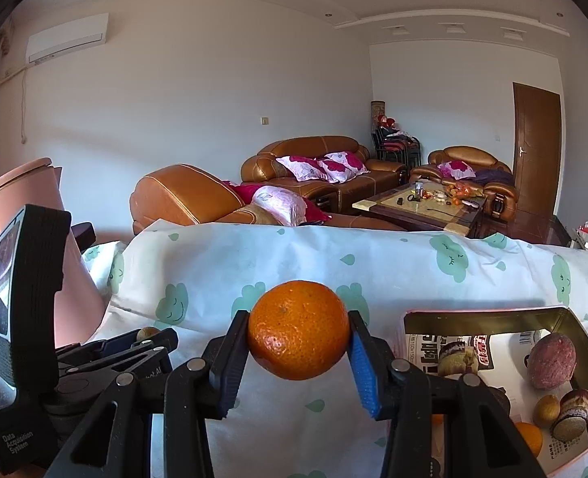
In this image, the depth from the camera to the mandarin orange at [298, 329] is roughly 9.0 cm.
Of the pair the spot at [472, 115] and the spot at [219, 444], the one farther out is the spot at [472, 115].
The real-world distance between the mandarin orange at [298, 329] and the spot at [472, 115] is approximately 442.9 cm.
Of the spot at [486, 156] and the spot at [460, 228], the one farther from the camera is the spot at [486, 156].
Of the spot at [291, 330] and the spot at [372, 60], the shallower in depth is the spot at [291, 330].
